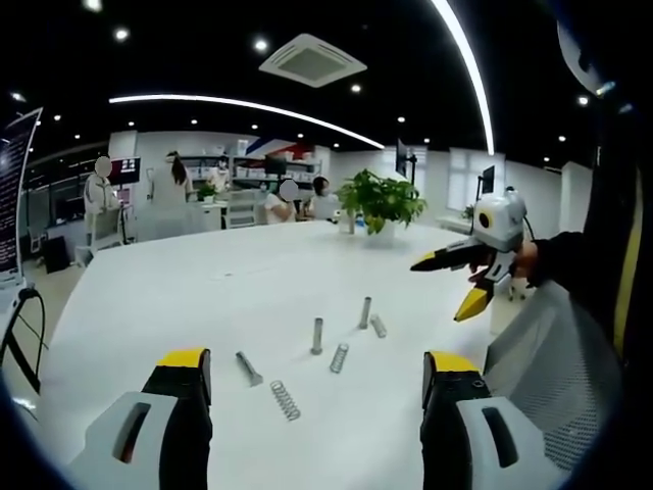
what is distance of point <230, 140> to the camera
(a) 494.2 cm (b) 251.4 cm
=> (a)
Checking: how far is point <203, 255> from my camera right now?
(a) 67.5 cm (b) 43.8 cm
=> (a)
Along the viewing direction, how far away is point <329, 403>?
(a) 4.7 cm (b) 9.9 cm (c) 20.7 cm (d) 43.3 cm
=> (c)
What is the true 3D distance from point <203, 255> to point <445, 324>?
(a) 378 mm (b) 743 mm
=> (b)
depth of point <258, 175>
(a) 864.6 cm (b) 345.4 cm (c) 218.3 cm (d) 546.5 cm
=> (d)
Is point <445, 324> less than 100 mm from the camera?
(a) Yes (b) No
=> (b)
